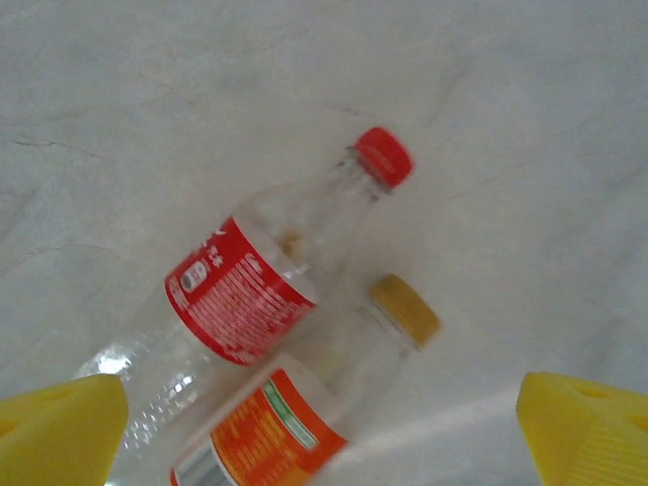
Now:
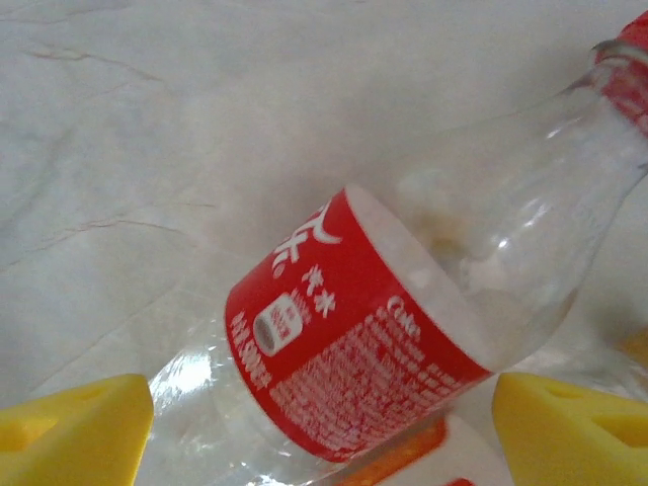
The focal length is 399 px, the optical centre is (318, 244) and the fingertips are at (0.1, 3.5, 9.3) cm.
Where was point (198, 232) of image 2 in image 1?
[120, 248]
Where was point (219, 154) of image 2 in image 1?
[136, 199]
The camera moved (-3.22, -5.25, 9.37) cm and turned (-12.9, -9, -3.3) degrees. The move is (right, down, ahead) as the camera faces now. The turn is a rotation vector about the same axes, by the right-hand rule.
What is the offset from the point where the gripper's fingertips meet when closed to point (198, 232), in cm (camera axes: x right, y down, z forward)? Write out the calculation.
Match in image 1: (120, 248)
Lens distortion: small
Without the rotation = (120, 248) rotated by (12.9, 9, 3.3) degrees = (192, 150)
Parallax in y = 150 - 232 = -82 px
Pixels from centre = 150 - 244 = -94 px
Depth = (focal length * move down - pixels from centre * move ahead) / parallax = (399 * (-5.25) - (-94) * 9.37) / (-82) = (-2094.75 - (-880.78)) / (-82) = -1213.97 / (-82) = 14.8 cm
Right of the camera = (x - centre x) * depth / focal length = (198 - 318) * 14.8 / 399 = -4.5 cm
Down from the camera = (y - centre y) * depth / focal length = (232 - 244) * 14.8 / 399 = -0.4 cm
Offset = (right, down, depth) - fingertips = (-4.5, -0.4, 14.8) - (0.1, 3.5, 9.3) = (-4.6, -3.9, 5.5) cm
Between the fingers? no
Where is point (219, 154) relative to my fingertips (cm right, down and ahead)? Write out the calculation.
Match in image 1: (136, 199)
Lens distortion: small
Without the rotation = (136, 199) rotated by (12.9, 9, 3.3) degrees = (205, 100)
Parallax in y = 100 - 154 = -54 px
Pixels from centre = 100 - 244 = -144 px
Depth = (focal length * move down - pixels from centre * move ahead) / parallax = (399 * (-5.25) - (-144) * 9.37) / (-54) = (-2094.75 - (-1349.28)) / (-54) = -745.47 / (-54) = 13.8 cm
Right of the camera = (x - centre x) * depth / focal length = (219 - 318) * 13.8 / 399 = -3.4 cm
Down from the camera = (y - centre y) * depth / focal length = (154 - 244) * 13.8 / 399 = -3.1 cm
Offset = (right, down, depth) - fingertips = (-3.4, -3.1, 13.8) - (0.1, 3.5, 9.3) = (-3.5, -6.6, 4.5) cm
Between the fingers? no
